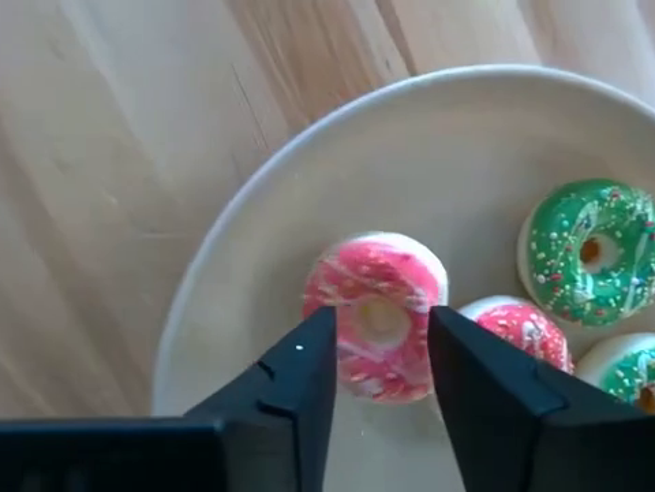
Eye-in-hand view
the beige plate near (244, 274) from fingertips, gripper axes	left 0.041 meters, up 0.003 meters, forward 0.022 meters
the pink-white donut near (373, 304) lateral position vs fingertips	left 0.003 meters
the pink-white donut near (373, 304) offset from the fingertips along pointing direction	0.018 meters
